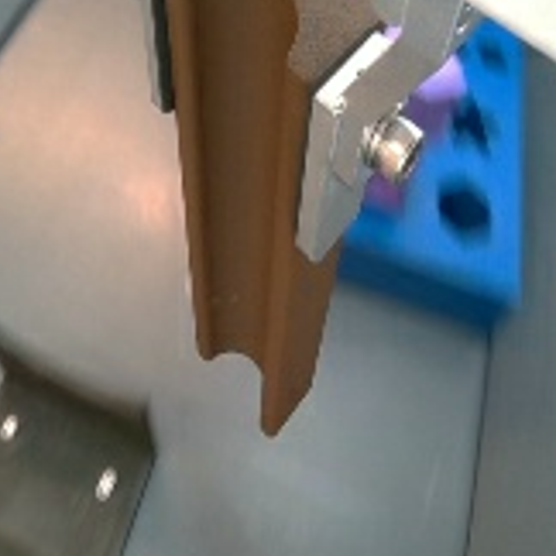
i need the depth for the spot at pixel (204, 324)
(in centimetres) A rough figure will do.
22 cm
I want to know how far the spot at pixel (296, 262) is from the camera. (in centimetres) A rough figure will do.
15 cm
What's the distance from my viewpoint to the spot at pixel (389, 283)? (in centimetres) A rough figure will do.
42 cm
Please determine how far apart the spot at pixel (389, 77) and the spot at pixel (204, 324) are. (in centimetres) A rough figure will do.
13 cm
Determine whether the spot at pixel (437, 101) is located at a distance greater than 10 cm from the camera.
Yes
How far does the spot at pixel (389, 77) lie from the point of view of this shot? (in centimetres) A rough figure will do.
11 cm
